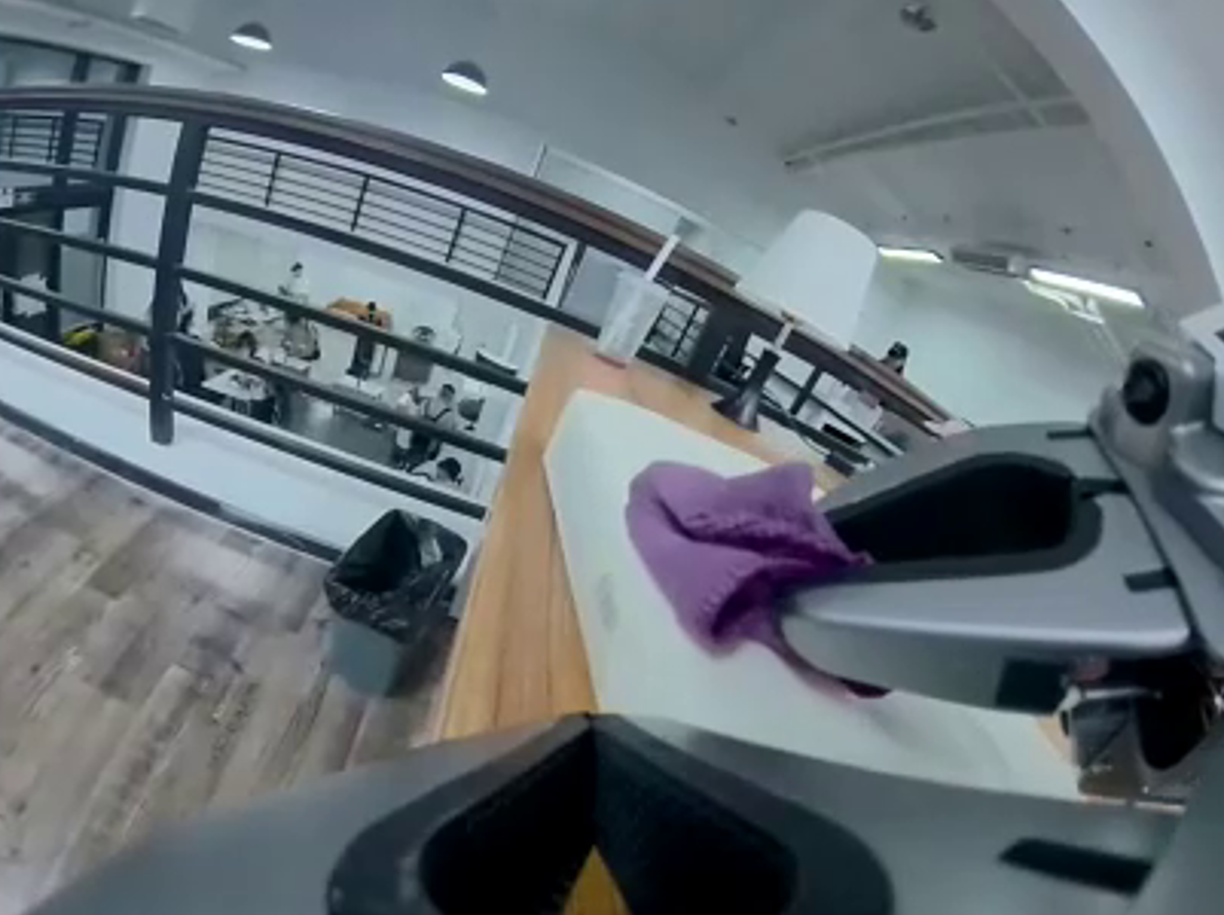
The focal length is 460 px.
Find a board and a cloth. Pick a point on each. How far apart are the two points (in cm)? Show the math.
Board: at (608, 565), depth ≈ 19.7 cm
Cloth: at (727, 553), depth ≈ 12.7 cm
Offset across the image ≈ 3.4 cm
Depth offset = 19.7 - 12.7 = 7.0 cm
Total distance = √(offset across the image² + depth offset²) = √(3.4² + 7.0²) = 7.8 cm
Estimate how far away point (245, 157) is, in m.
4.41
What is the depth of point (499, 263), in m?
5.11
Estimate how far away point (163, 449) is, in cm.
102.2
